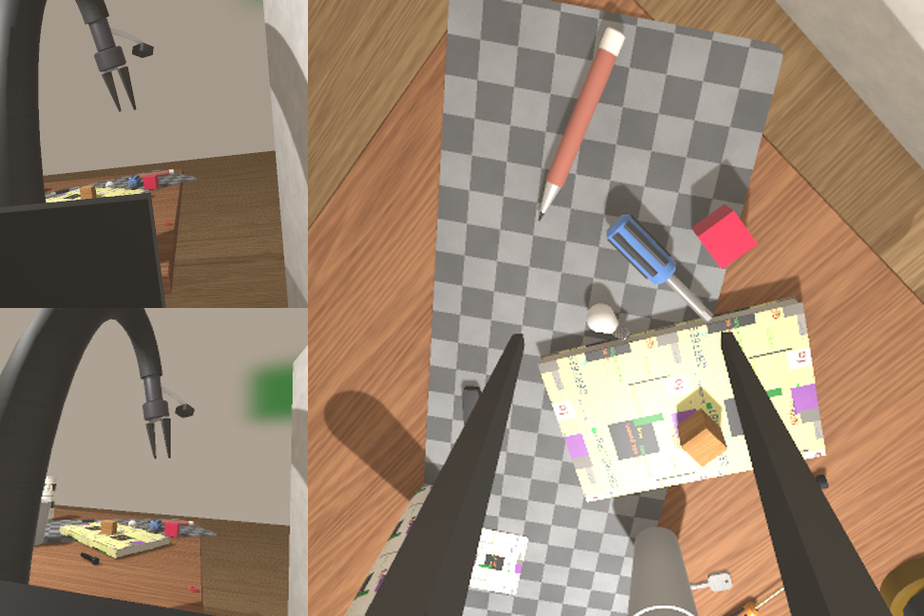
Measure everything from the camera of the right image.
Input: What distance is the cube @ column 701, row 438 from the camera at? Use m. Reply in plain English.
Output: Along the camera's viewing axis, the cube @ column 701, row 438 is 0.380 m out.
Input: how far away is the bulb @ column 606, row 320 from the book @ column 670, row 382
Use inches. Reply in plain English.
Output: From the book @ column 670, row 382 to the bulb @ column 606, row 320 it is 3.3 in.
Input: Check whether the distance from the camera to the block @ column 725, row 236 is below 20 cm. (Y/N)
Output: N.
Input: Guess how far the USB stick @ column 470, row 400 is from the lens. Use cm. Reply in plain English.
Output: Looking through the camera, the USB stick @ column 470, row 400 is about 41.1 cm away.
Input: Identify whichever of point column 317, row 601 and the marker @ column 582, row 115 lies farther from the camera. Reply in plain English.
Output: Given point column 317, row 601 and the marker @ column 582, row 115, the farther one from the lens is point column 317, row 601.
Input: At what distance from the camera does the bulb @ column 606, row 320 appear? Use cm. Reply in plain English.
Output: The bulb @ column 606, row 320 lies at roughly 36.3 cm from the camera.
